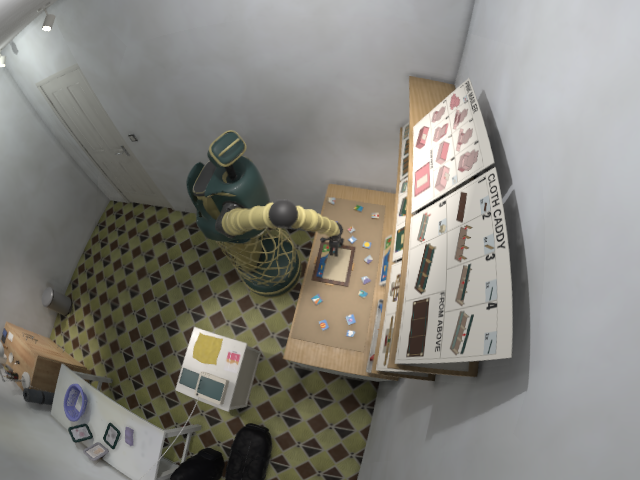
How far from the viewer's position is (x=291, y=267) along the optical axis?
2349mm

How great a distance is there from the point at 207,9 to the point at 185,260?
2.367m

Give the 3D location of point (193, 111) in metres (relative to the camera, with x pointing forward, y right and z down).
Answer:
(1.698, -0.868, -0.882)

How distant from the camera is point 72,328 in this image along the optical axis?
2.402 meters

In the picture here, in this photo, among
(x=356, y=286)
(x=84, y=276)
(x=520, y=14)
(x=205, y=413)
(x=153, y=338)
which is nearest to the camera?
(x=520, y=14)

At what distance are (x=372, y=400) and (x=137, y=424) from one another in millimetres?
1808

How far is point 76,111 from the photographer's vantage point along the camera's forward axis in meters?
1.798

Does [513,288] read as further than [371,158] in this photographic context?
No

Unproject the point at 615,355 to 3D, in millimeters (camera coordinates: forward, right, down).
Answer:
(194, 363, 142)

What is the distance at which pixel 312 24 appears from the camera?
1072mm

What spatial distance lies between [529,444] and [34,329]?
4268 millimetres

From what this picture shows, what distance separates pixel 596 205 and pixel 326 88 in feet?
4.599

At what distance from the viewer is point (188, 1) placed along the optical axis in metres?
0.985

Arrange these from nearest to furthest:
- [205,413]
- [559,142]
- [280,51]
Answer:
1. [559,142]
2. [280,51]
3. [205,413]

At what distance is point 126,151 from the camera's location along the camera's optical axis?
2244 mm

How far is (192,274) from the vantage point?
8.812ft

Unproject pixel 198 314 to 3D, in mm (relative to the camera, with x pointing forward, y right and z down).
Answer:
(2482, -1150, 705)

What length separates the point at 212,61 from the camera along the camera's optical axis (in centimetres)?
132.8

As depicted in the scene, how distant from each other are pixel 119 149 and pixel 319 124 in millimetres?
2089

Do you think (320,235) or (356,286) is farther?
(320,235)

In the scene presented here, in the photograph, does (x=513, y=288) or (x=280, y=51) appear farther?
(x=280, y=51)

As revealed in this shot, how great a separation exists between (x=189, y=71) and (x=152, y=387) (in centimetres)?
264.3

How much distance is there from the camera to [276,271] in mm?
2421
